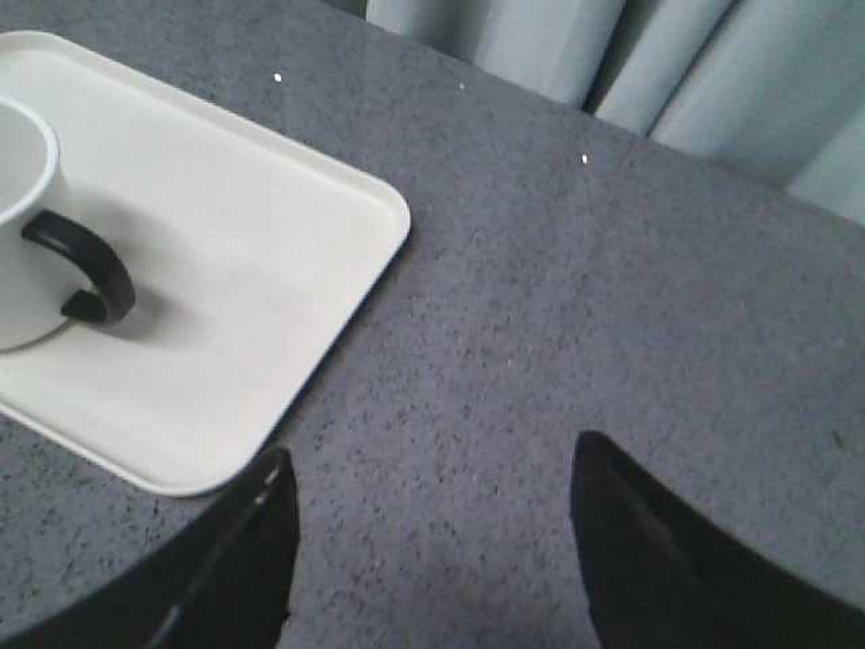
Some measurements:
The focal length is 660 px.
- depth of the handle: 27.1 cm
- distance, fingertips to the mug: 25.9 cm
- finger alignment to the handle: 15.6 cm to the left, 0.5 cm up
